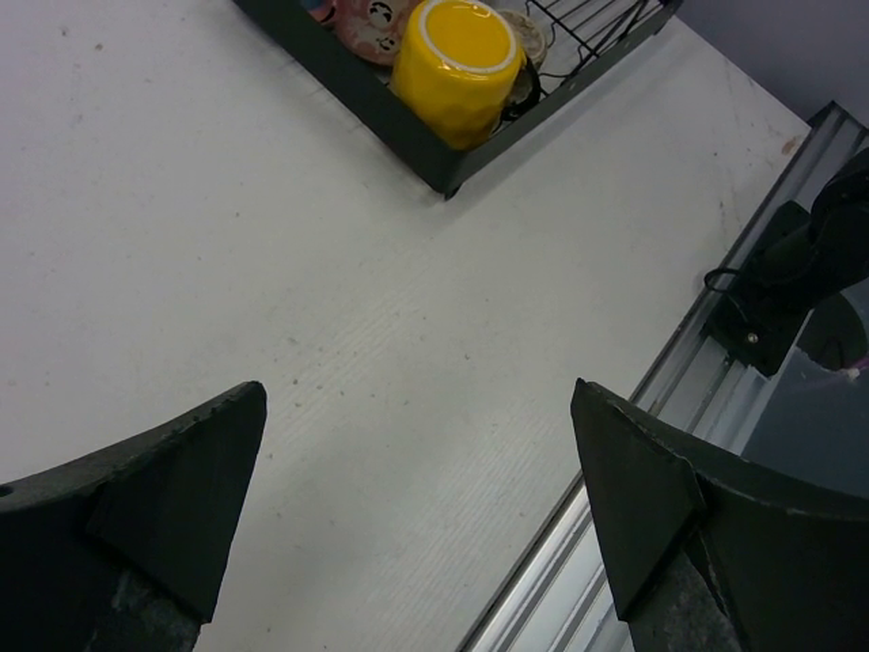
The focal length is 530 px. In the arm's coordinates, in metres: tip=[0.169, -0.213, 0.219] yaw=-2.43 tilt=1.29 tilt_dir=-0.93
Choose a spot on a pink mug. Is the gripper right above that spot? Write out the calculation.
Pink mug: pixel (370, 26)
Spot straight below the gripper: (348, 507)
Offset right in the picture ~ -0.016 m (as if seen from straight overhead; perspective puts the point's pixel right of the landing spot)
Offset up in the picture ~ 0.346 m
Picture right, in the arm's axes = (cos(yaw), sin(yaw)) = (cos(-2.43), sin(-2.43)) = (-0.757, -0.653)
Picture up, in the arm's axes = (-sin(yaw), cos(yaw)) = (0.653, -0.757)
Move = offset right * picture right + offset up * picture up = -0.016 * (-0.757, -0.653) + 0.346 * (0.653, -0.757) = (0.238, -0.251) m
New position = tip + move = (0.169, -0.213) + (0.238, -0.251) = (0.407, -0.464) m
Distance to move = sqrt(0.238**2 + (-0.251)**2) = 0.346 m
Lined up (within 0.02 m)? 0.346 >= 0.02, so no
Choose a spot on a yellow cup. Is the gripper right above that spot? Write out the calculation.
Yellow cup: pixel (459, 60)
Spot straight below the gripper: (348, 507)
Offset right in the picture ~ 0.042 m
Offset up in the picture ~ 0.270 m
Picture right, in the arm's axes = (cos(yaw), sin(yaw)) = (cos(-2.43), sin(-2.43)) = (-0.757, -0.653)
Picture up, in the arm's axes = (-sin(yaw), cos(yaw)) = (0.653, -0.757)
Move = offset right * picture right + offset up * picture up = 0.042 * (-0.757, -0.653) + 0.270 * (0.653, -0.757) = (0.145, -0.232) m
New position = tip + move = (0.169, -0.213) + (0.145, -0.232) = (0.314, -0.445) m
Distance to move = sqrt(0.145**2 + (-0.232)**2) = 0.274 m
Lined up (within 0.02 m)? 0.274 >= 0.02, so no
